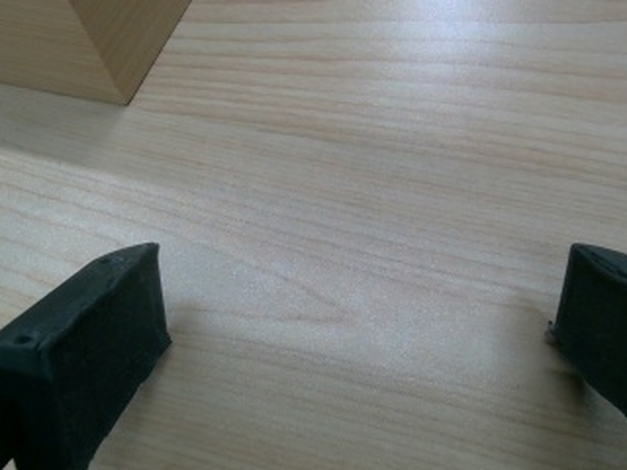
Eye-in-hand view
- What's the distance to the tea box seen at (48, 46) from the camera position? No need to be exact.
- ~12 centimetres
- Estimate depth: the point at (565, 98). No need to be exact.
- ~13 centimetres
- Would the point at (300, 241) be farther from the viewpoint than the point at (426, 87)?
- no
